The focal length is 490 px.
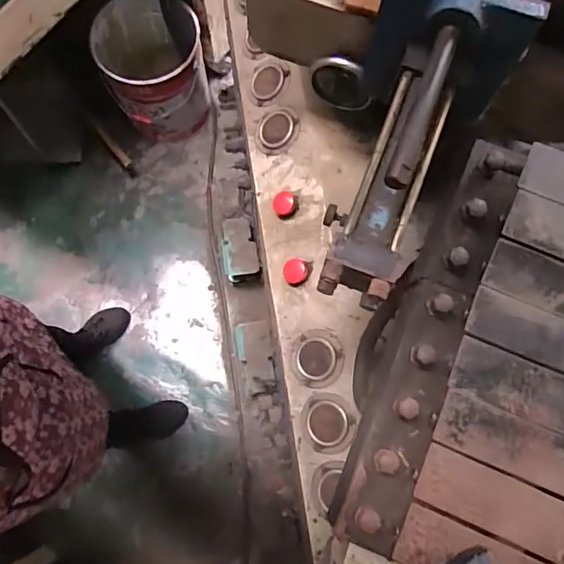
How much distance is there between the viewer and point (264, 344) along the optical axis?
54.54 inches

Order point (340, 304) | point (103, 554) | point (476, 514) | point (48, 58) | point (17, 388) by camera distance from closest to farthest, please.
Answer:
point (476, 514)
point (17, 388)
point (340, 304)
point (103, 554)
point (48, 58)

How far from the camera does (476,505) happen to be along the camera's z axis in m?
0.400

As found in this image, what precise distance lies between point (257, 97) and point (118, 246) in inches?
33.63

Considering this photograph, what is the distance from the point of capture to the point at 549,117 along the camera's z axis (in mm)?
630

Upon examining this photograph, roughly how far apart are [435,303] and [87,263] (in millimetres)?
1337

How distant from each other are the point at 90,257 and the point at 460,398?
1.378 meters

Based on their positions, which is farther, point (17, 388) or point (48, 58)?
point (48, 58)

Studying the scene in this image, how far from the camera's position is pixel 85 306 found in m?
1.531

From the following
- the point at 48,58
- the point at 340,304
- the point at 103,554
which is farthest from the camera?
the point at 48,58

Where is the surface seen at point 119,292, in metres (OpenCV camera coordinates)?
(-0.511, 0.034, 1.542)

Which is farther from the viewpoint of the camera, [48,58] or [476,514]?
[48,58]

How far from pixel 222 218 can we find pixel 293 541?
95.8 cm

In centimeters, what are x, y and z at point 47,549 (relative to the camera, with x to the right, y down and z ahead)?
(-63.2, 72.0, 131.8)

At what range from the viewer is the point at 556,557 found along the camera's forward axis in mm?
391

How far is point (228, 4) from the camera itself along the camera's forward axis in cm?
100.0

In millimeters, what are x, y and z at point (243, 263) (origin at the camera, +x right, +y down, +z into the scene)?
(-113, -53, 1435)

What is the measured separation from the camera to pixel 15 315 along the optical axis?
88.2 centimetres

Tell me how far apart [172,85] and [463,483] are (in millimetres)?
1251

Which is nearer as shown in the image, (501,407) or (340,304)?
(501,407)

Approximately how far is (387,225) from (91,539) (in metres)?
1.339

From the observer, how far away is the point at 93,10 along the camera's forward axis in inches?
55.69

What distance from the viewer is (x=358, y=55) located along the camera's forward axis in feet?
2.121
